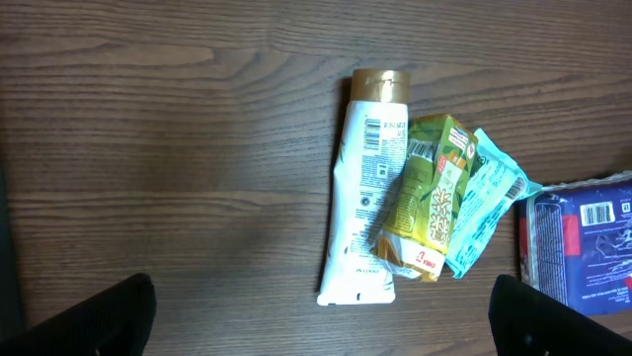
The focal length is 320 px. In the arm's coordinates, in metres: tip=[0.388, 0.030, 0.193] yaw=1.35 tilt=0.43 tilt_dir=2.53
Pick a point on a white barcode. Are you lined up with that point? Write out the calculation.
White barcode: at (600, 214)
Going straight down, the gripper lands at: (277, 203)
Error right in the image ≈ 0.291 m
Error up in the image ≈ -0.008 m
Image right, in the arm's axes = (cos(yaw), sin(yaw)) = (cos(1.35), sin(1.35)) = (0.219, 0.976)
Image up, in the arm's axes = (-sin(yaw), cos(yaw)) = (-0.976, 0.219)
Move = error right * image right + error up * image up = 0.291 * (0.219, 0.976) + (-0.008) * (-0.976, 0.219) = (0.072, 0.282) m
Target = tip + move = (0.388, 0.030) + (0.072, 0.282) = (0.460, 0.312) m
Distance to move = sqrt(0.072^2 + 0.282^2) = 0.291 m
Lined up (within 0.02 m)? 0.291 >= 0.02, so no
